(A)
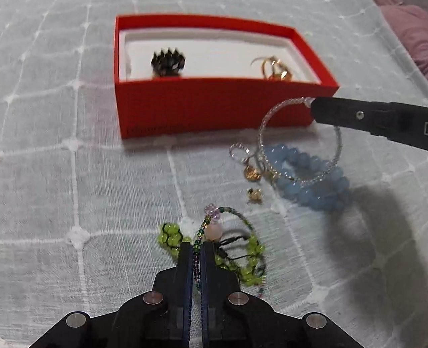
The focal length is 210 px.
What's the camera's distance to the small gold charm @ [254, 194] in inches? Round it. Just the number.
7
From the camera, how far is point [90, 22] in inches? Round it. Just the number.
10
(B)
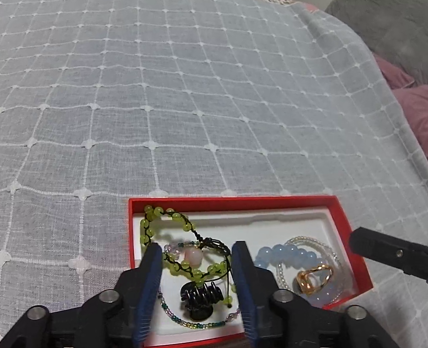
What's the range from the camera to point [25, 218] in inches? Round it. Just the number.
7
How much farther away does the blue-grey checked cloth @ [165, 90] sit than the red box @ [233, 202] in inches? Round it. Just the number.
7
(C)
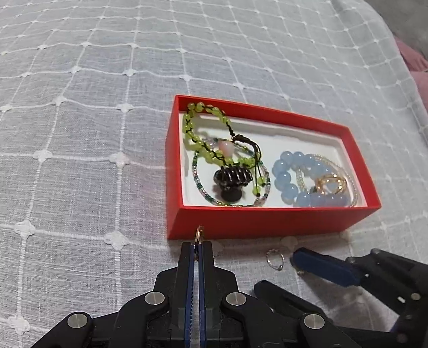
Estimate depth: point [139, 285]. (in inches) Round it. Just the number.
6
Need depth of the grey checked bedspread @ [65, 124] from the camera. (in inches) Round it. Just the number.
8
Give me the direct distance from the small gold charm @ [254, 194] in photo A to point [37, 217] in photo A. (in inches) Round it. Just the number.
6
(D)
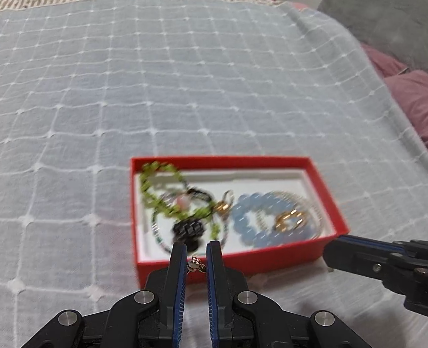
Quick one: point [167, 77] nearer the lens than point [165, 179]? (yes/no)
No.
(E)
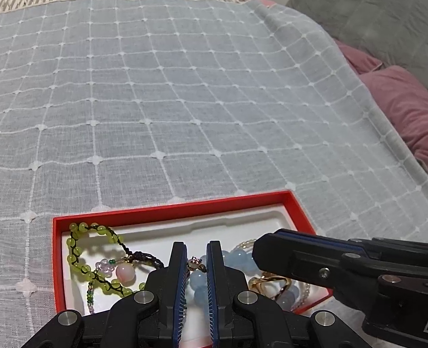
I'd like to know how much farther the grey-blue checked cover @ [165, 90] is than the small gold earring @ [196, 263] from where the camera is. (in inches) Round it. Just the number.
10
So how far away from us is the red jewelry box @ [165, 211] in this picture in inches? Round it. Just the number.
6
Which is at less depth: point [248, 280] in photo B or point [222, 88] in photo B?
point [248, 280] in photo B
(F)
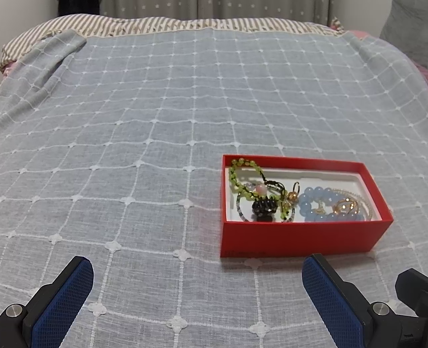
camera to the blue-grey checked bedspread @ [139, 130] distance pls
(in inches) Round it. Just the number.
17
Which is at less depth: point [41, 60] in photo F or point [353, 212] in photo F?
point [353, 212] in photo F
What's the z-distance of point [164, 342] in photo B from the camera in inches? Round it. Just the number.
4
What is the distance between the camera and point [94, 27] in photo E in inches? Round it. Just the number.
19
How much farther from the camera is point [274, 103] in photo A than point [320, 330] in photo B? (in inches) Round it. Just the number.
5
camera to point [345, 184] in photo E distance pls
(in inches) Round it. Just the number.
13
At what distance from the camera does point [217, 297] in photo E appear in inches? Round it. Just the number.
3
